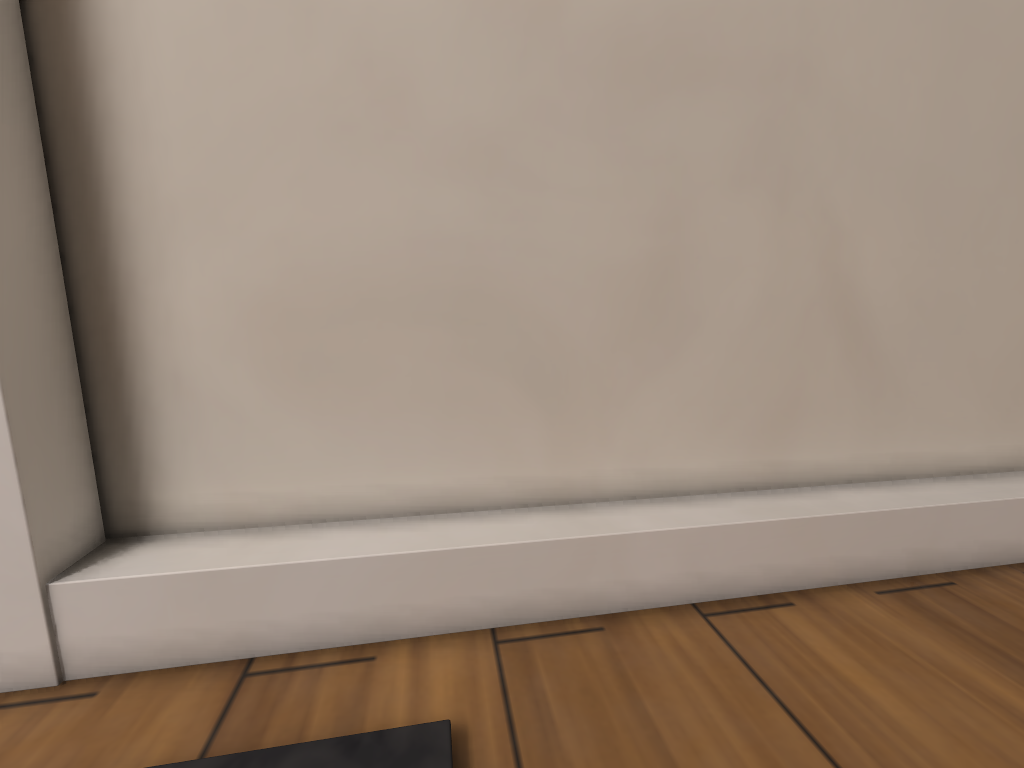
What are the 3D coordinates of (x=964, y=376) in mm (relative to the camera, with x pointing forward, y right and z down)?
(633, 663, -11)

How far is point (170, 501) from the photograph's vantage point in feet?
1.525

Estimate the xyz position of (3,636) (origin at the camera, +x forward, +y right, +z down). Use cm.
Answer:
(37.9, -44.6, 22.2)

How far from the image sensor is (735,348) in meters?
0.557

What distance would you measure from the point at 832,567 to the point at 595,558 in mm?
320

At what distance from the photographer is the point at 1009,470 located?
26.80 inches

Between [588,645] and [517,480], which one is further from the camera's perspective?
[517,480]

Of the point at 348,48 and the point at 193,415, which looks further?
the point at 193,415

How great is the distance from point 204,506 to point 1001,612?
3.014 feet

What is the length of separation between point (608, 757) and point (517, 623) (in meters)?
0.157

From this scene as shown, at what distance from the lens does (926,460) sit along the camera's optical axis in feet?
2.121

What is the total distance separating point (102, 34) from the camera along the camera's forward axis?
38.9cm

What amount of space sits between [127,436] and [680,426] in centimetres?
62.7

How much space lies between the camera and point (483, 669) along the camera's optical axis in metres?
0.418

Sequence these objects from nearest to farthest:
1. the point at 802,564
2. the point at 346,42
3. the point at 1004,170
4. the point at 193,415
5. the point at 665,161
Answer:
the point at 346,42 < the point at 193,415 < the point at 665,161 < the point at 802,564 < the point at 1004,170

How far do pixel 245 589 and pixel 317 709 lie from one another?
0.421 ft

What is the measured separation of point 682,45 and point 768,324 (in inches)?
13.44

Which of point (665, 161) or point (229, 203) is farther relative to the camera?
point (665, 161)

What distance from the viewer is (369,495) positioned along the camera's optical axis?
0.503 metres

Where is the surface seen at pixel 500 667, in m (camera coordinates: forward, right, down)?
(0.421, -0.011, 0.276)

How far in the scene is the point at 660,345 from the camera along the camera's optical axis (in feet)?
1.764

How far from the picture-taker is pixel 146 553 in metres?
0.432

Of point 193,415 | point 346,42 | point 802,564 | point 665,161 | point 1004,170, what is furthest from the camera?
point 1004,170
